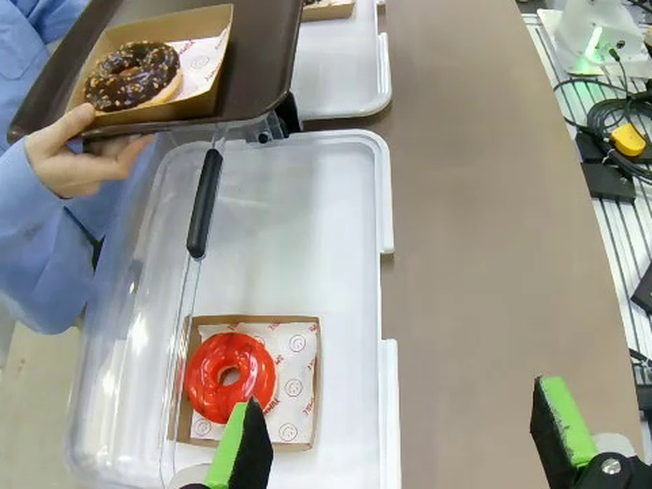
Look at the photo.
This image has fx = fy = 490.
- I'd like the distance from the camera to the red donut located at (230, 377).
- That's 0.465 metres.
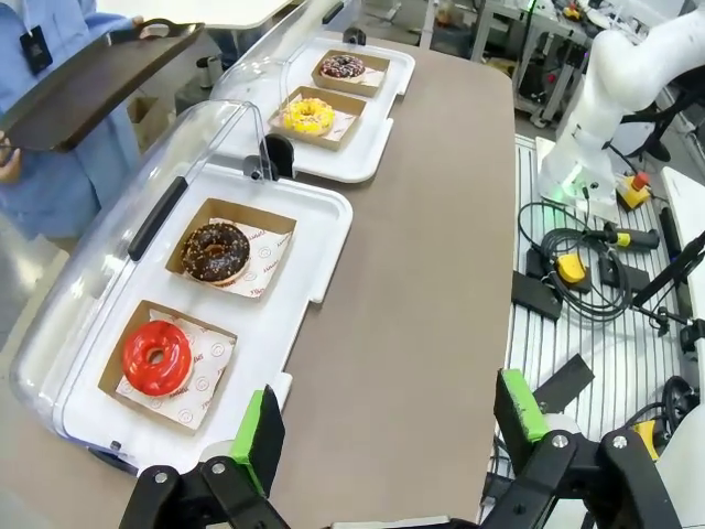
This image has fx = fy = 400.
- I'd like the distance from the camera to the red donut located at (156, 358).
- That's 0.437 metres.
